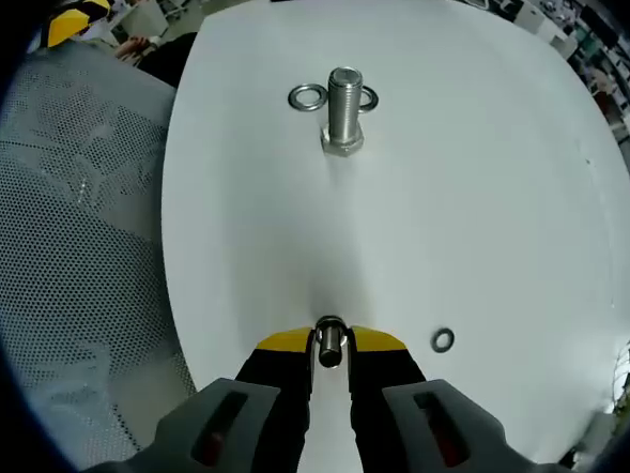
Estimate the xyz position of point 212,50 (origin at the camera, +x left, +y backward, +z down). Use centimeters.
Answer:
(14.7, -21.1, -25.6)

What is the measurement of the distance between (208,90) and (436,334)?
0.32 metres

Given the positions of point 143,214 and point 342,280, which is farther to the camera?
point 143,214

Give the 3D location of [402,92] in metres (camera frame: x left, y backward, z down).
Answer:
(-0.083, -0.172, -0.137)

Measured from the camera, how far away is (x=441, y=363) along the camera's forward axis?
0.13m

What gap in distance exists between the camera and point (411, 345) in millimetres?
135

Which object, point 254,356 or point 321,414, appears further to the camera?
point 321,414

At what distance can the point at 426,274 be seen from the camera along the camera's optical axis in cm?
14.3

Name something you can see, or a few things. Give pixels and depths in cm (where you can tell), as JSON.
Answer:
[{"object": "threaded stud", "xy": [344, 108], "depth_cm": 11.7}, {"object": "white desk", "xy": [478, 186], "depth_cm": 15.1}, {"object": "washer", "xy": [331, 344]}]

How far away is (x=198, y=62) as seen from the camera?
8.18 inches

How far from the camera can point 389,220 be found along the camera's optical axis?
0.15 m

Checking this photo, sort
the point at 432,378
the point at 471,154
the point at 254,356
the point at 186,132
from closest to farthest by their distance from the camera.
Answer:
the point at 254,356
the point at 432,378
the point at 471,154
the point at 186,132

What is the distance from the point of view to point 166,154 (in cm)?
17.9

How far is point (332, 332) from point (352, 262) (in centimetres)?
4.9

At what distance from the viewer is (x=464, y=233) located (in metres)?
0.15

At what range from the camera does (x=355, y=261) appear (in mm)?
148

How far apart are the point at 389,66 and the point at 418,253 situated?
0.19 m

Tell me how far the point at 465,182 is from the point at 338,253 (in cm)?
12.1
